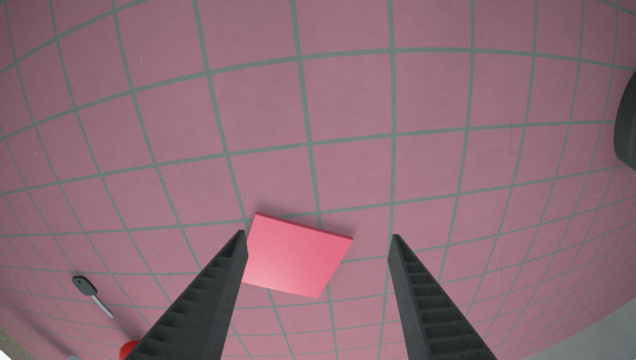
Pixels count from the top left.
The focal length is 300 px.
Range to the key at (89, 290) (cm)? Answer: 19.9 centimetres.
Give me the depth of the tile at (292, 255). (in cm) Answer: 18.1 centimetres.
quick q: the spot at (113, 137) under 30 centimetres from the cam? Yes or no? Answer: Yes.
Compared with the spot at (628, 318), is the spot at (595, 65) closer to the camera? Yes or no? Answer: Yes.
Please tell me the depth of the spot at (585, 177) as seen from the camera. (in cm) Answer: 17.0 centimetres.
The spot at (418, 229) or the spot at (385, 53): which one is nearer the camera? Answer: The spot at (385, 53).
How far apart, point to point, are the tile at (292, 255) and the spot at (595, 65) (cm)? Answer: 23.5 centimetres.
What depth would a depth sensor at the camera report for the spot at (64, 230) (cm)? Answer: 16.9 centimetres.
